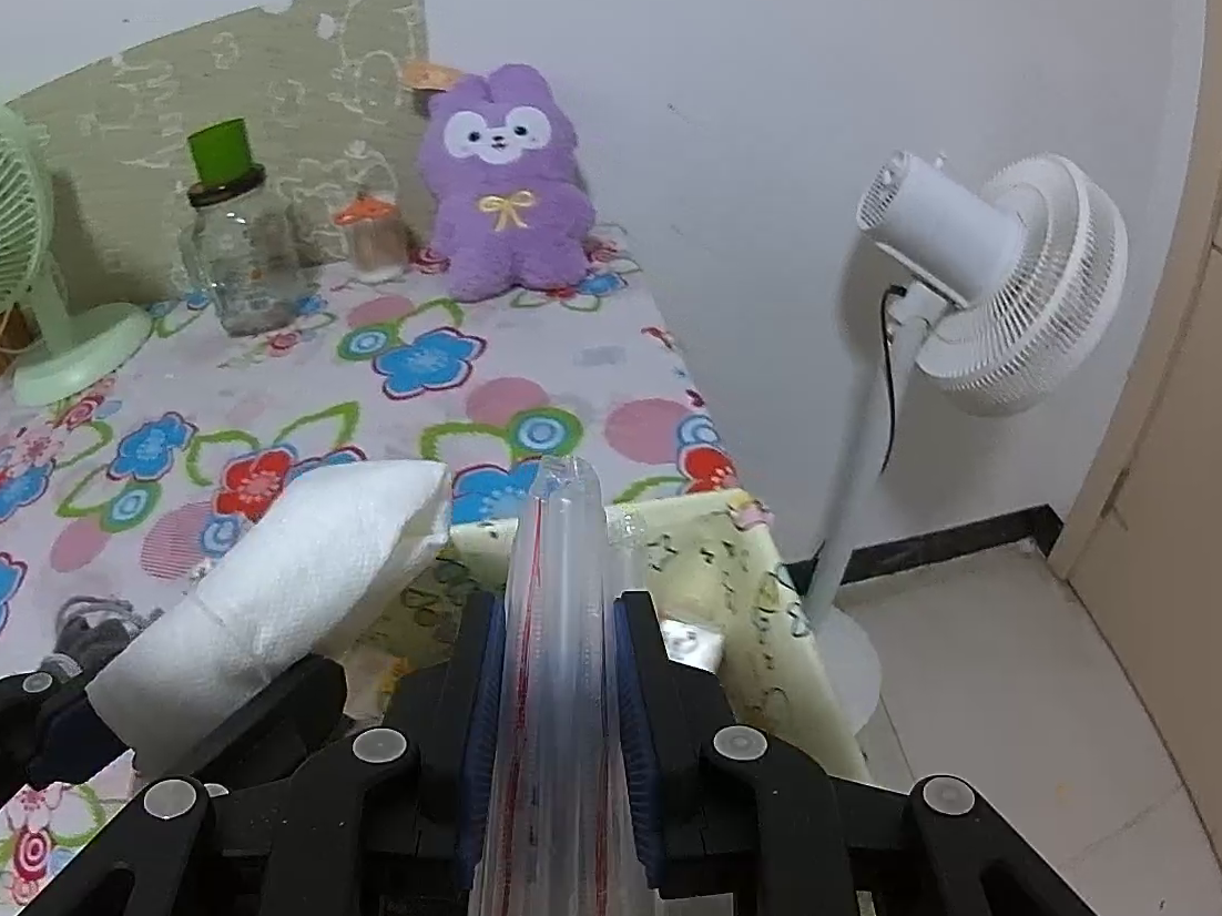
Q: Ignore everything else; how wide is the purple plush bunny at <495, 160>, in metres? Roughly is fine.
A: The real-world width of the purple plush bunny at <495, 160> is close to 0.13 metres.
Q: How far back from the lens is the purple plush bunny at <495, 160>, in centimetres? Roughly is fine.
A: From the lens, the purple plush bunny at <495, 160> is about 54 centimetres away.
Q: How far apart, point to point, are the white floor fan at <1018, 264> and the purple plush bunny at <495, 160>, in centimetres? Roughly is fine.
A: distance from the white floor fan at <1018, 264> to the purple plush bunny at <495, 160> is roughly 49 centimetres
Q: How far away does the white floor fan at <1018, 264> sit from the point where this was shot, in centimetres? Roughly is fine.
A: The white floor fan at <1018, 264> has a depth from the camera of 52 centimetres.
